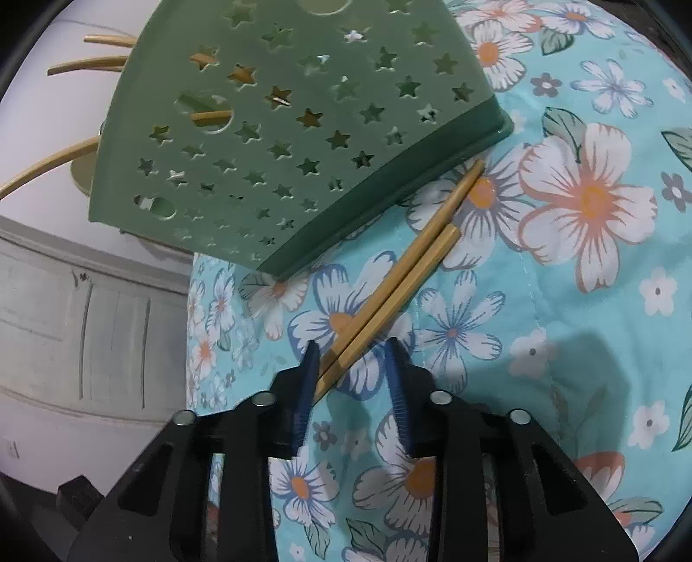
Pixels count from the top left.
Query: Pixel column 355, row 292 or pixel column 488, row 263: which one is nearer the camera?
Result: Pixel column 488, row 263
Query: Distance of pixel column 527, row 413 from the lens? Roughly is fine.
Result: 6cm
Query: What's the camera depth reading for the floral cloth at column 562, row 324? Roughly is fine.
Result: 6cm
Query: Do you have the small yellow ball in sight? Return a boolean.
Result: False
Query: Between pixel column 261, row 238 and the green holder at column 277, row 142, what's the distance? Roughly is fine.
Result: 6cm
